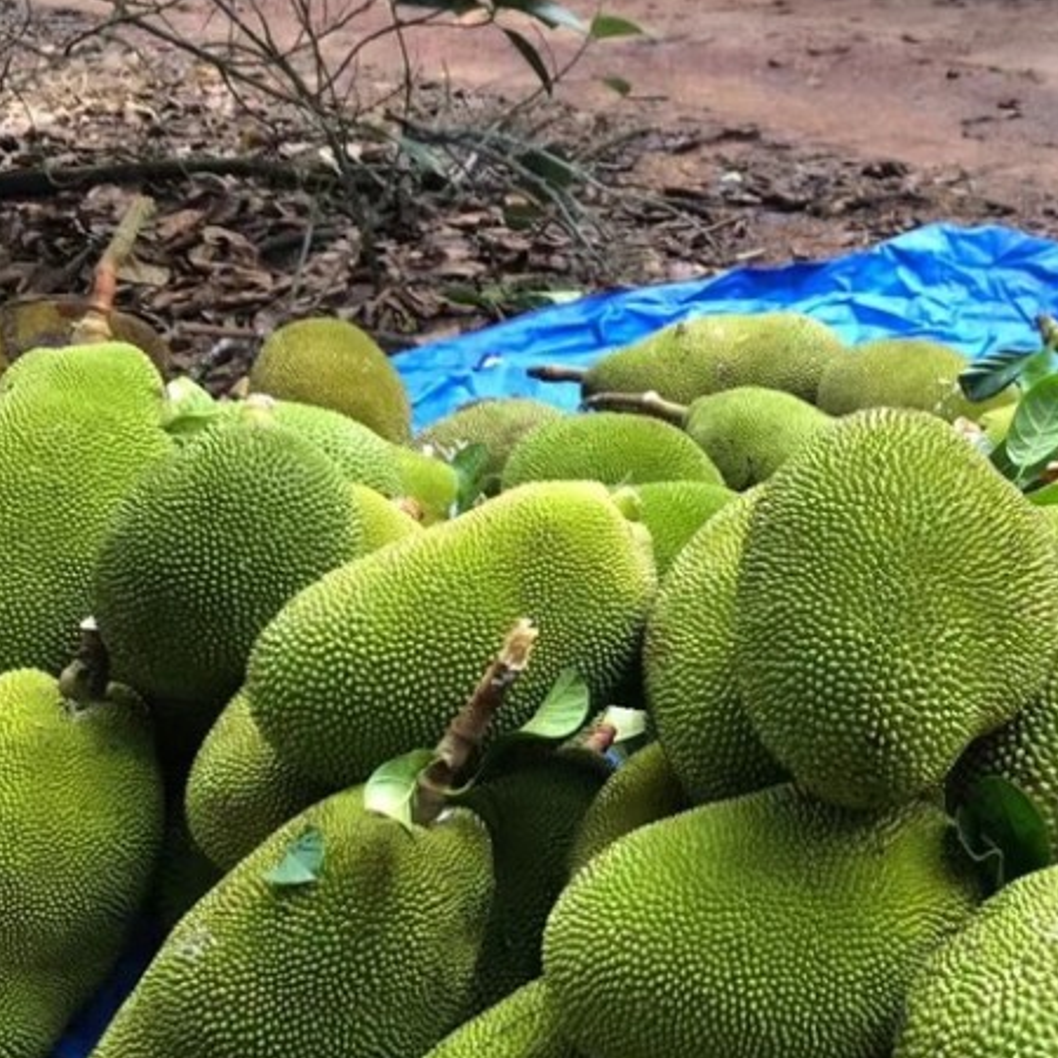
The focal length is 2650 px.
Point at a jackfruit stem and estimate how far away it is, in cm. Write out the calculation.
Pixel: (471, 730)
Endpoints: (419, 824), (532, 619)
Size in pixels = √((532 - 419)² + (824 - 619)²) = 234 px
Physical size ≈ 15.7 cm
Distance from the camera = focal length × physical size / size in pixels = 2650 × 15.7 / 234 = 177.8 cm
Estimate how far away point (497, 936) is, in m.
1.890
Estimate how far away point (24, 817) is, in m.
2.008
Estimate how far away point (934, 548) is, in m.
1.632
